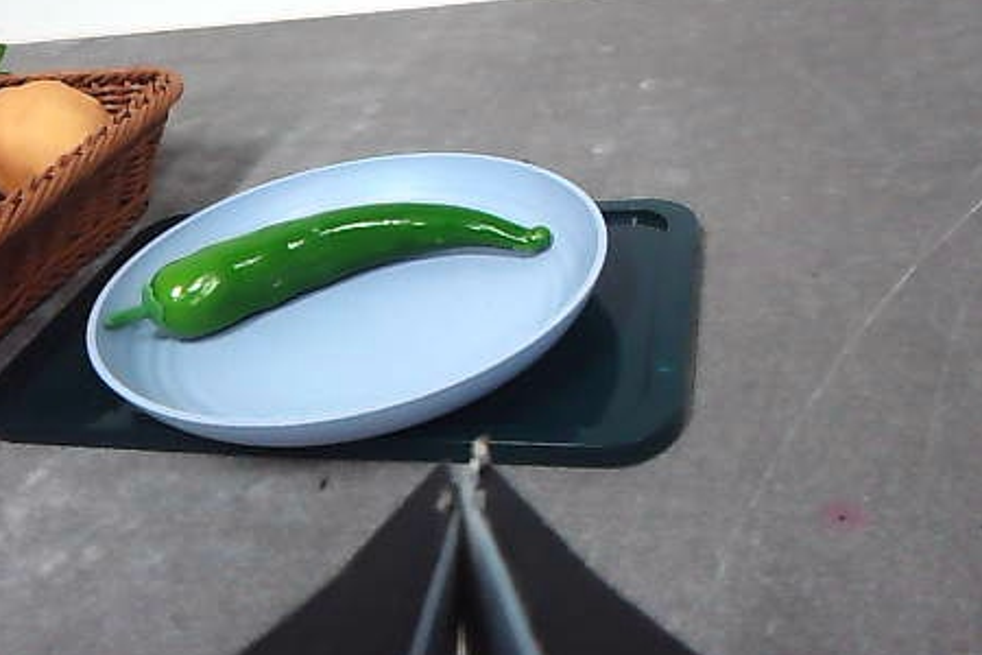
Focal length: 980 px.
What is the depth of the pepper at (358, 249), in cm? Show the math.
Physical size ≈ 14.9 cm
Edges: (134, 305), (495, 216)
Apparent size = √((495 - 134)² + (305 - 216)²) = 372 px
Distance = focal length × physical size / apparent size = 980 × 14.9 / 372 = 39.3 cm
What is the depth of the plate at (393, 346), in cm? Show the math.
Physical size ≈ 19.0 cm
Edges: (95, 365), (605, 237)
Apparent size = √((605 - 95)² + (365 - 237)²) = 526 px
Distance = focal length × physical size / apparent size = 980 × 19.0 / 526 = 35.4 cm
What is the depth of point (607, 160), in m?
0.49
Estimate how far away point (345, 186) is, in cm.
44.9
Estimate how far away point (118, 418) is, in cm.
36.4
